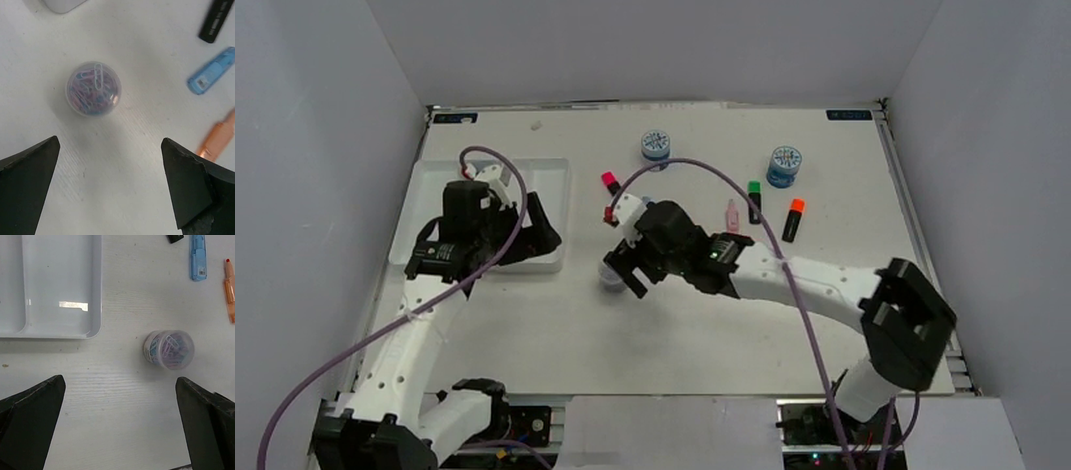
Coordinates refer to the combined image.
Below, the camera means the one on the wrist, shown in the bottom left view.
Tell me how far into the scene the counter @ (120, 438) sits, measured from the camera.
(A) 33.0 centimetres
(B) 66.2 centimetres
(A) 33.0 centimetres
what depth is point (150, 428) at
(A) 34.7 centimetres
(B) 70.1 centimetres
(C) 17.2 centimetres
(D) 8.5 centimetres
(A) 34.7 centimetres
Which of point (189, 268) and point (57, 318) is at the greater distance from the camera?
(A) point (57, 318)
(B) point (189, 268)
(B) point (189, 268)
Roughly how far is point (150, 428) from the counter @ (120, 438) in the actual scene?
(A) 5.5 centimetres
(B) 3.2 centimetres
(A) 5.5 centimetres
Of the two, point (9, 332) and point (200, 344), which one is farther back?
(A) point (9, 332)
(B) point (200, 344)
(B) point (200, 344)
